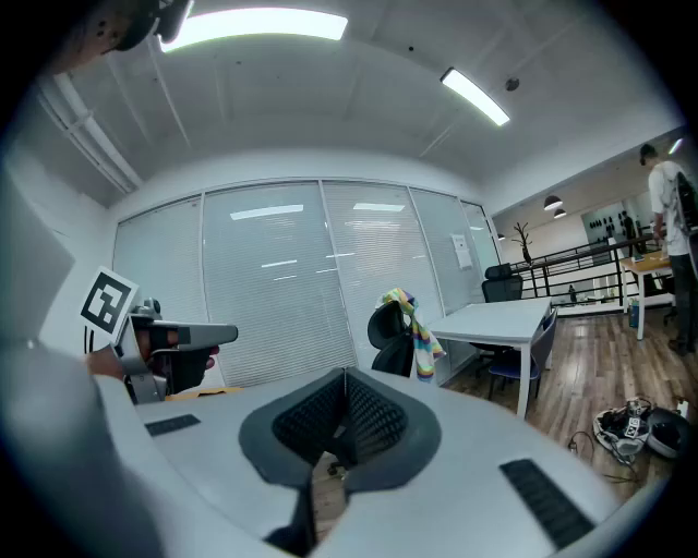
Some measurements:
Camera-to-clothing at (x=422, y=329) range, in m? 0.56
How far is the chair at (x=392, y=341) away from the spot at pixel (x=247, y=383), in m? 1.15
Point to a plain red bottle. plain red bottle not found
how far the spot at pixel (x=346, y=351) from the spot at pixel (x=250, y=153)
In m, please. 2.08
